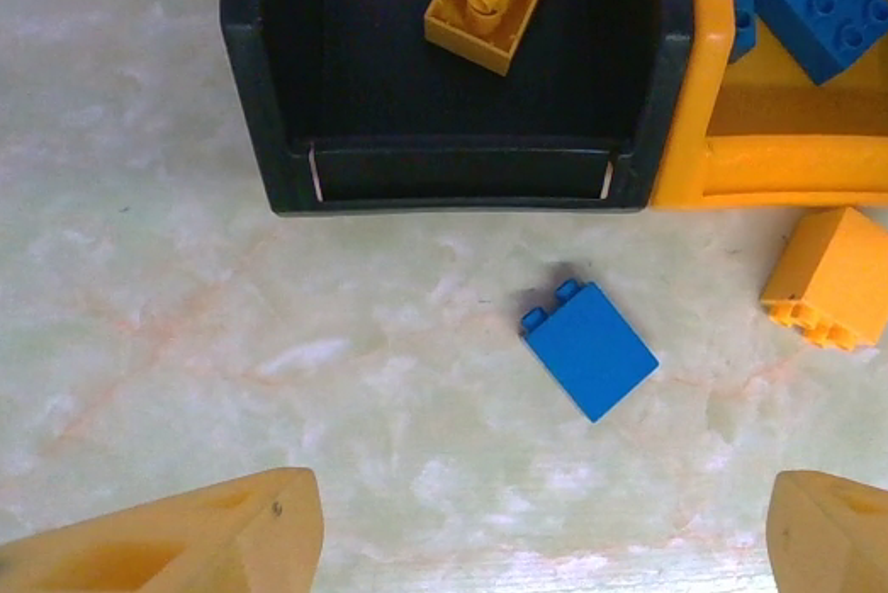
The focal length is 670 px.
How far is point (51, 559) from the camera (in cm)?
6.5
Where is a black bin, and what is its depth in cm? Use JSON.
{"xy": [248, 50], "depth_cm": 16.6}
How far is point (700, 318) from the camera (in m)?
0.254
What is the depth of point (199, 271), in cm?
22.9
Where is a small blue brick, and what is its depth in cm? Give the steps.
Pixel: (590, 350)
Edge pixels: (555, 306), (628, 394)
Span in the image = √((628 - 555)² + (394 - 306)²) = 114 px
Actual span ≈ 4.0 cm
Depth = focal length × actual span / span in the image = 670 × 4.0 / 114 = 23.5 cm
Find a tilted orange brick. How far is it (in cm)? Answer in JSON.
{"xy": [837, 279], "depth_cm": 23.0}
